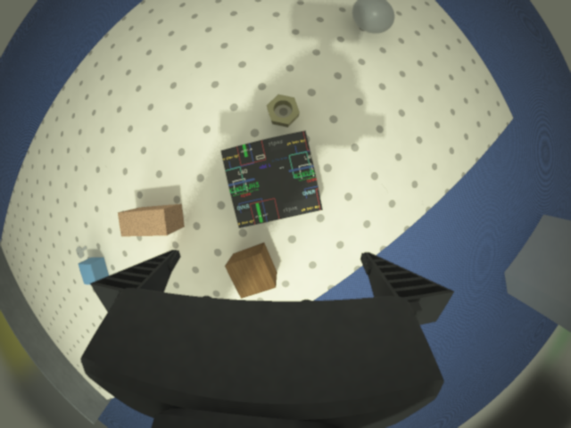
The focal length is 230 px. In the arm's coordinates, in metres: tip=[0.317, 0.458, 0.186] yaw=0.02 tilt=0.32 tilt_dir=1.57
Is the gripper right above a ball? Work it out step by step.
Ball: pixel (373, 15)
Where the gripper would land: (276, 216)
Offset right in the image ≈ 0.133 m
Offset up in the image ≈ 0.286 m
Image right, in the arm's axes = (cos(yaw), sin(yaw)) = (cos(0.02), sin(0.02)) = (1.000, 0.020)
Image up, in the arm's axes = (-sin(yaw), cos(yaw)) = (-0.020, 1.000)
Move = offset right · image right + offset up · image up = 0.133 · (1.000, 0.020) + 0.286 · (-0.020, 1.000) = (0.127, 0.289) m
Goal = tip + move = (0.317, 0.458) + (0.127, 0.289) = (0.444, 0.747) m
Length of the move = √(0.127² + 0.289²) = 0.316 m
Lined up (within 0.02 m)? 0.316 ≥ 0.02, so no
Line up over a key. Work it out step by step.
Key: pixel (80, 251)
Where the gripper would land: (276, 216)
Offset right in the image ≈ -0.400 m
Offset up in the image ≈ -0.083 m
Image right, in the arm's axes = (cos(yaw), sin(yaw)) = (cos(0.02), sin(0.02)) = (1.000, 0.020)
Image up, in the arm's axes = (-sin(yaw), cos(yaw)) = (-0.020, 1.000)
Move = offset right · image right + offset up · image up = -0.400 · (1.000, 0.020) + (-0.083) · (-0.020, 1.000) = (-0.398, -0.091) m
Goal = tip + move = (0.317, 0.458) + (-0.398, -0.091) = (-0.081, 0.367) m
Length of the move = √((-0.398)² + (-0.091)²) = 0.408 m
Lined up before the move (within 0.02 m)? 0.408 ≥ 0.02, so no
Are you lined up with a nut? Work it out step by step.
Nut: pixel (283, 102)
Where the gripper would land: (276, 216)
Offset right in the image ≈ 0.007 m
Offset up in the image ≈ 0.148 m
Image right, in the arm's axes = (cos(yaw), sin(yaw)) = (cos(0.02), sin(0.02)) = (1.000, 0.020)
Image up, in the arm's axes = (-sin(yaw), cos(yaw)) = (-0.020, 1.000)
Move = offset right · image right + offset up · image up = 0.007 · (1.000, 0.020) + 0.148 · (-0.020, 1.000) = (0.004, 0.148) m
Goal = tip + move = (0.317, 0.458) + (0.004, 0.148) = (0.321, 0.606) m
Length of the move = √(0.004² + 0.148²) = 0.148 m
Lined up (within 0.02 m)? 0.148 ≥ 0.02, so no
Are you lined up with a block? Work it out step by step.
Block: pixel (93, 269)
Where the gripper would land: (276, 216)
Offset right in the image ≈ -0.325 m
Offset up in the image ≈ -0.100 m
Image right, in the arm's axes = (cos(yaw), sin(yaw)) = (cos(0.02), sin(0.02)) = (1.000, 0.020)
Image up, in the arm's axes = (-sin(yaw), cos(yaw)) = (-0.020, 1.000)
Move = offset right · image right + offset up · image up = -0.325 · (1.000, 0.020) + (-0.100) · (-0.020, 1.000) = (-0.323, -0.107) m
Goal = tip + move = (0.317, 0.458) + (-0.323, -0.107) = (-0.006, 0.351) m
Length of the move = √((-0.323)² + (-0.107)²) = 0.340 m
Lined up (within 0.02 m)? 0.340 ≥ 0.02, so no
